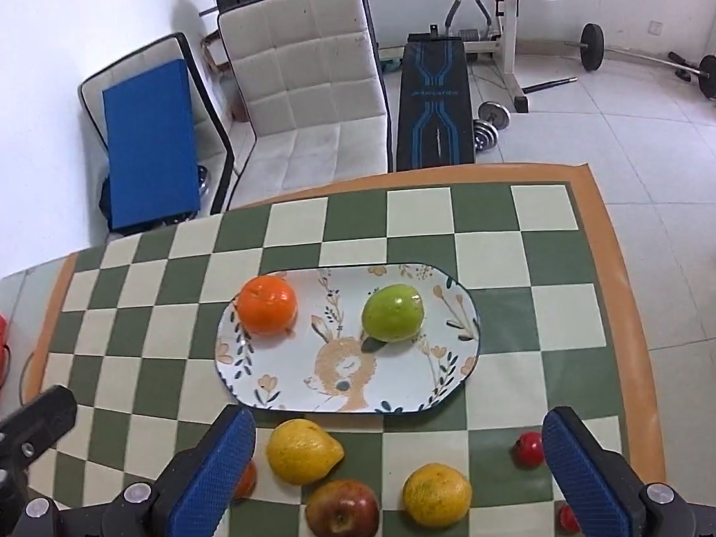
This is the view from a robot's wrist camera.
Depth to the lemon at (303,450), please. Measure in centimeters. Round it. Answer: Depth: 32cm.
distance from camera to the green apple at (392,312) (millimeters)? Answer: The depth is 368mm.
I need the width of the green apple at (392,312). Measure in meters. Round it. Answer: 0.06m or so.
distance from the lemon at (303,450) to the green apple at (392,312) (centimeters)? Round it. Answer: approx 15cm
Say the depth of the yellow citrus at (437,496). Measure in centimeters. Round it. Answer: Roughly 29cm.
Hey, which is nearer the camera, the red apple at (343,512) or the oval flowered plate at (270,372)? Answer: The red apple is in front.
